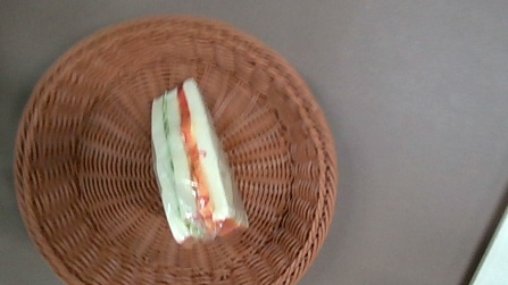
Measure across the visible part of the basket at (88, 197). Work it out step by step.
True size ~ 29.4 cm
Opposite edges: (15, 173), (336, 173)
Size in pixels = 336 - 15 = 321 px
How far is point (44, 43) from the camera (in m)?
0.436
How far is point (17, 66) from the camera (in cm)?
43.9
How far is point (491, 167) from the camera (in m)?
0.451
